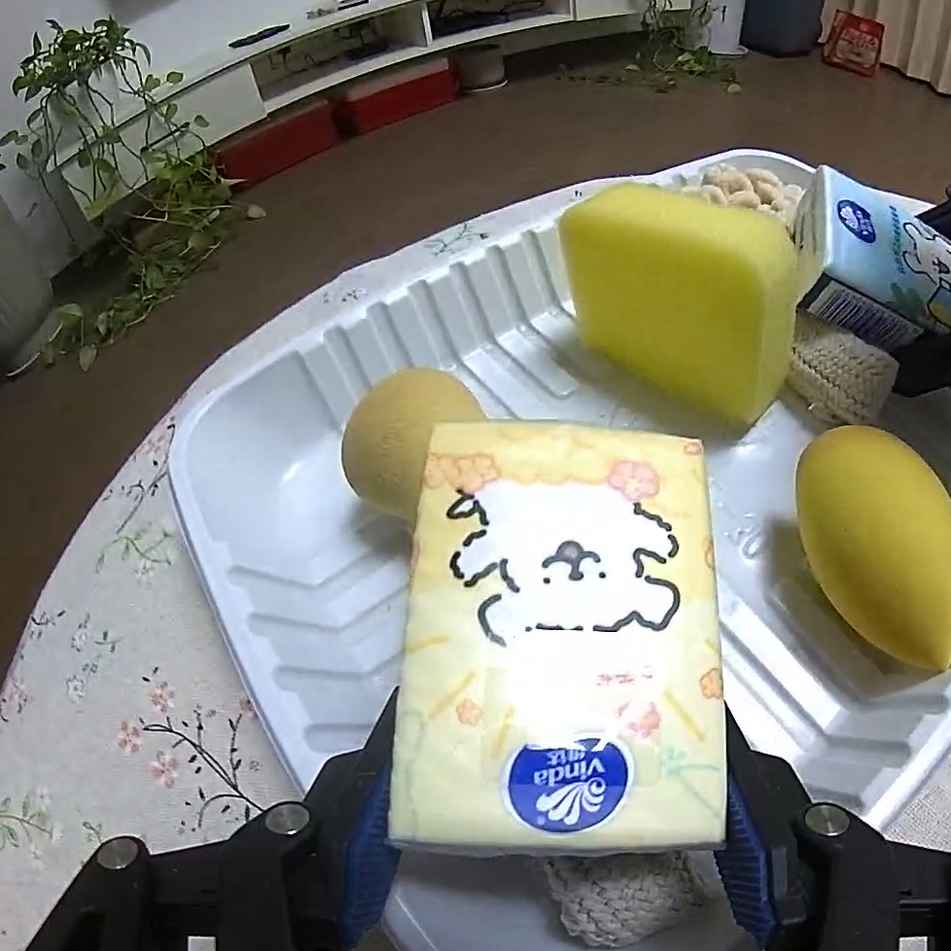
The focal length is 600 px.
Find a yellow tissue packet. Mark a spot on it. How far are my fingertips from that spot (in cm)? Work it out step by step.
Where the fingertips would meet: pixel (552, 706), depth ≈ 13.1 cm
Yellow tissue packet: pixel (560, 713), depth ≈ 8.7 cm
Forward = object depth − fingertip depth = 8.7 − 13.1 = -4.4 cm
Right of the fingertips ≈ 0.1 cm
Down from the fingertips ≈ -1.1 cm
Total distance = √(forward² + right² + down²) = √((-4.4)² + 0.1² + (-1.1)²) = 4.5 cm
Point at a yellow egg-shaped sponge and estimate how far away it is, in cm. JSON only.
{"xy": [879, 524], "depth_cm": 11.5}
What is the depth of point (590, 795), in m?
0.082
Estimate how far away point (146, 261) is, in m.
1.054
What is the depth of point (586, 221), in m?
0.145
